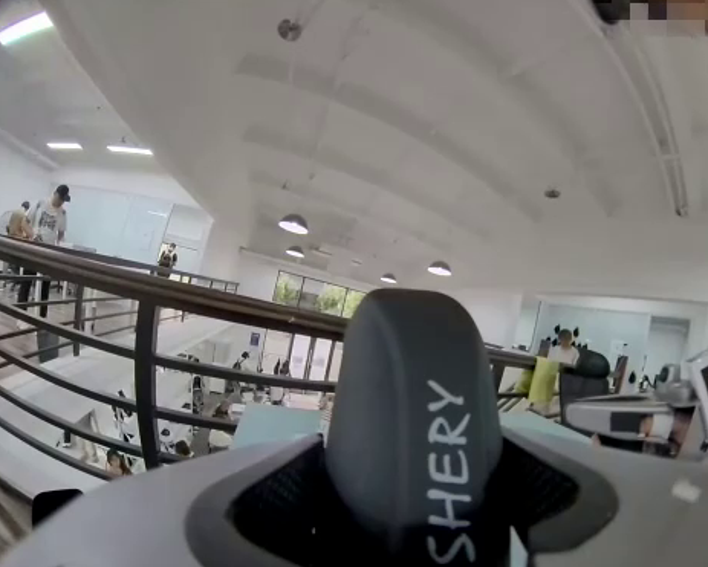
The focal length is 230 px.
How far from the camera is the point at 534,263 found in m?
3.523

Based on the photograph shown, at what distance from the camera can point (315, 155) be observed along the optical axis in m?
4.029

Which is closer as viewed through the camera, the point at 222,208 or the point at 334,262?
the point at 222,208

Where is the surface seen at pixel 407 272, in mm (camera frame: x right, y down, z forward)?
(1634, -355, 7012)

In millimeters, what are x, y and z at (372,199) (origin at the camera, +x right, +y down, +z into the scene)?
(347, -1784, 4833)

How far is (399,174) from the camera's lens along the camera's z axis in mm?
3942

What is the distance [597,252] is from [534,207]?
1320 mm

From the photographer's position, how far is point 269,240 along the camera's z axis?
6493mm

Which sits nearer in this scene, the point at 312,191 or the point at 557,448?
the point at 557,448

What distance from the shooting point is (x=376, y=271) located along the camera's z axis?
734.1cm

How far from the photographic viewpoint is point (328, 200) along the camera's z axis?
17.218 ft

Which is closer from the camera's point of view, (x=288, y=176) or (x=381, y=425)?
(x=381, y=425)

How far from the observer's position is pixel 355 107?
2.864 metres

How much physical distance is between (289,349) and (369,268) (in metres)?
3.553

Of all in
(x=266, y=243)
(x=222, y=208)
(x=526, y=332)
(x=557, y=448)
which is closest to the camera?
(x=557, y=448)

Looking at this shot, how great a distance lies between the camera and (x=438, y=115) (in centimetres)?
257.1

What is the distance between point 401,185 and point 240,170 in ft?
10.378

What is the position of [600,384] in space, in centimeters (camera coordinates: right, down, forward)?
(148.2, 57.7, 81.6)

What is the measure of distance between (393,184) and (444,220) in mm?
1385

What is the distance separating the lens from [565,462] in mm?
44

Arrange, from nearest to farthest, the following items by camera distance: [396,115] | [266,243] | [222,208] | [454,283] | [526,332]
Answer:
1. [396,115]
2. [526,332]
3. [222,208]
4. [454,283]
5. [266,243]

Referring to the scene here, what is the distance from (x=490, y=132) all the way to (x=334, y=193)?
3.315m

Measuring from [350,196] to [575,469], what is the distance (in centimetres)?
528.1
